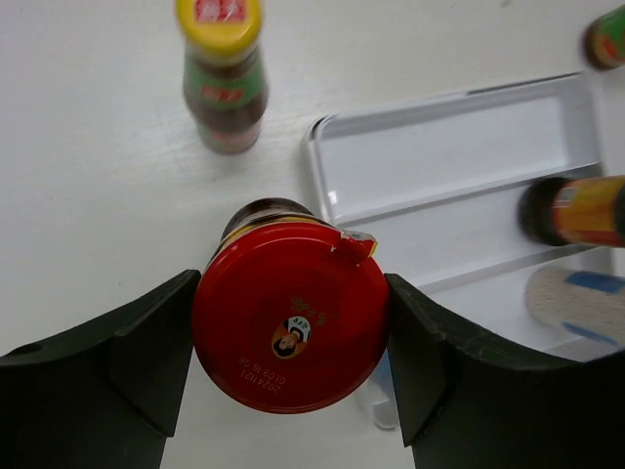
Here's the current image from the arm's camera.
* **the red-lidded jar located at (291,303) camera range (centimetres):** 12.1
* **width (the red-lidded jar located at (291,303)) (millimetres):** 65
